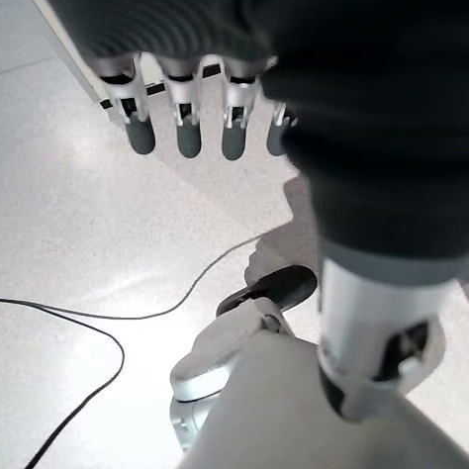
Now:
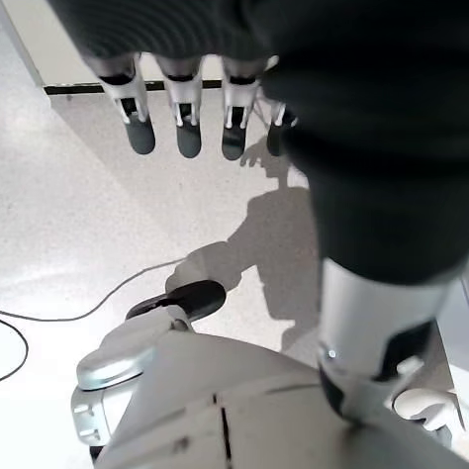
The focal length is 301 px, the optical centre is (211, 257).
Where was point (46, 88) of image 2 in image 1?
[101, 103]
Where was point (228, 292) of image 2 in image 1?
[317, 274]
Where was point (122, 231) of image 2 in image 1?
[195, 227]
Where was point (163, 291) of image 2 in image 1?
[245, 284]
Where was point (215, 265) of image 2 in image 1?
[297, 249]
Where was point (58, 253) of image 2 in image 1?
[142, 259]
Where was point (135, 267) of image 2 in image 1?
[214, 262]
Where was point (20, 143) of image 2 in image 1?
[89, 161]
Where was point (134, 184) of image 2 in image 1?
[199, 179]
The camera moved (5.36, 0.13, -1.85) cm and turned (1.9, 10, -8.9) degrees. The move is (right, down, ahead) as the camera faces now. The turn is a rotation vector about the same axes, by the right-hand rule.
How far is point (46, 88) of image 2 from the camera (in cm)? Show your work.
Match in image 1: (101, 103)
Lens distortion: small
Without the rotation = (101, 103) rotated by (-1.9, -10, 8.9) degrees = (67, 84)
Shift in x = 67 - 46 = 21 px
Pixels from centre = 67 - 211 = -144 px
Depth = (focal length · move right - pixels from centre · move ahead) / shift = (301 · 5.36 - (-144) · (-1.85)) / 21 = (1613.36 - 266.4) / 21 = 1346.96 / 21 = 64.1 cm
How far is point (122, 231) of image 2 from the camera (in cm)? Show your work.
Match in image 1: (195, 227)
Lens distortion: small
Without the rotation = (195, 227) rotated by (-1.9, -10, 8.9) degrees = (146, 230)
Shift in x = 146 - 122 = 24 px
Pixels from centre = 146 - 211 = -65 px
Depth = (focal length · move right - pixels from centre · move ahead) / shift = (301 · 5.36 - (-65) · (-1.85)) / 24 = (1613.36 - 120.25) / 24 = 1493.11 / 24 = 62.2 cm
